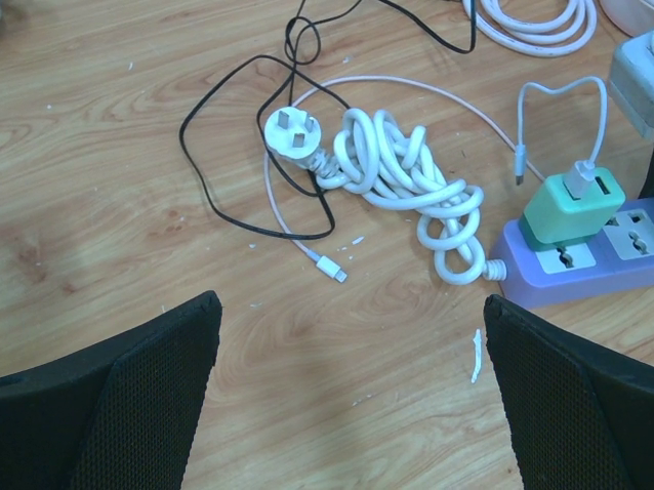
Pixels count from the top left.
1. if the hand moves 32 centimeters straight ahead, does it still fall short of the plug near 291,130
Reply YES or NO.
NO
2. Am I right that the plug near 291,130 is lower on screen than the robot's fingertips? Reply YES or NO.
NO
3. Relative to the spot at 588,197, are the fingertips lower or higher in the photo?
lower
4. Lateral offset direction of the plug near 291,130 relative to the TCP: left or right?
left
